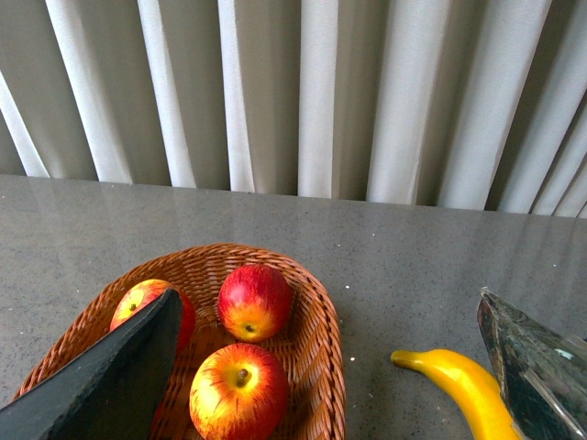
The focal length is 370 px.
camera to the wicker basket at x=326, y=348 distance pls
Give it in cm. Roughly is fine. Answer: The depth is 30cm.
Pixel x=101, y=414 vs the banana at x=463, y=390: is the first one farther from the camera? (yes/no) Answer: no
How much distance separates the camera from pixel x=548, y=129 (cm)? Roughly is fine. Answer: I'd estimate 56cm.
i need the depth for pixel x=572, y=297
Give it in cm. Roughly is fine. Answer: 46cm.
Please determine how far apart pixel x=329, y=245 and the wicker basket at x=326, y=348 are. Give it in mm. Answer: The distance is about 266mm.
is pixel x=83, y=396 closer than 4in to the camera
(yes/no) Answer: yes
